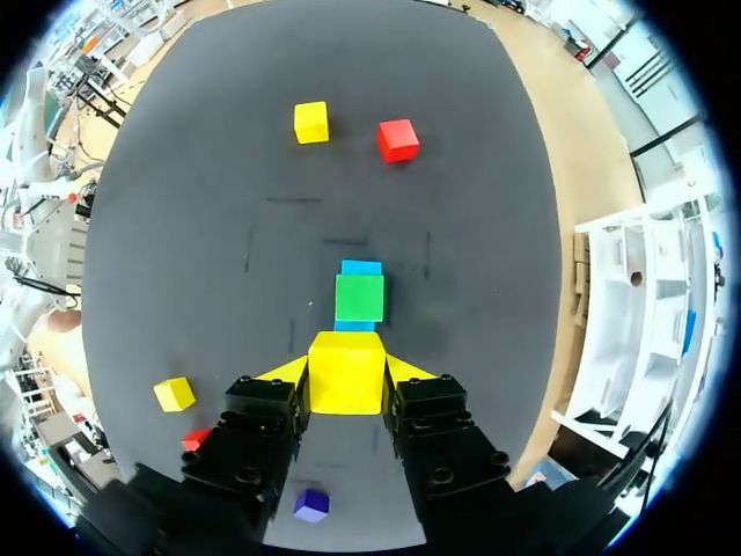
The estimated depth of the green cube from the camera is six inches.
